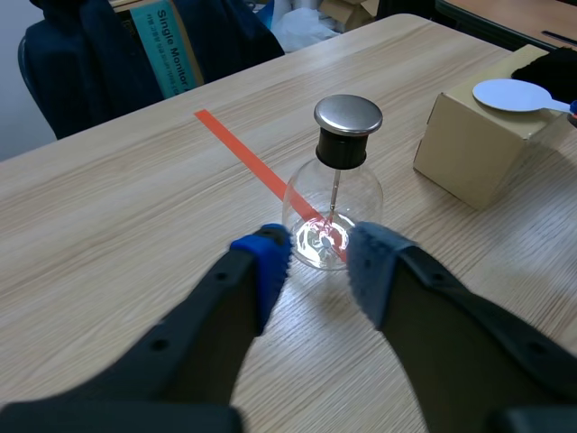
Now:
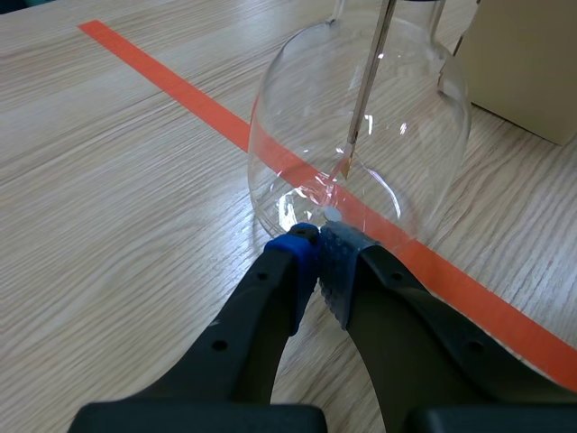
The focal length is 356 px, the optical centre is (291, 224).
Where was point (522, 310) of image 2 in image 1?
hidden
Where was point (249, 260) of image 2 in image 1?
hidden
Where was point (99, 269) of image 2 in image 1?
[208, 259]
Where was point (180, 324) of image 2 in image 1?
hidden
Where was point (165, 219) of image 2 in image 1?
[240, 238]
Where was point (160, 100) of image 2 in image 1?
[240, 167]
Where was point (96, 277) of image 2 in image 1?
[207, 263]
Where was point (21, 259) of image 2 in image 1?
[173, 251]
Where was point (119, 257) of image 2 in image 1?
[217, 255]
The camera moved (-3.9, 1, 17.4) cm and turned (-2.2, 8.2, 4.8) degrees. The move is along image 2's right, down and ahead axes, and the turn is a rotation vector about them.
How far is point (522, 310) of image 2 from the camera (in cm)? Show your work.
Same point in image 1: hidden, so can't triangulate
Estimated depth ≈ 16.8 cm
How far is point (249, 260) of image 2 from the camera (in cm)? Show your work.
Same point in image 1: hidden, so can't triangulate
Estimated depth ≈ 17.7 cm
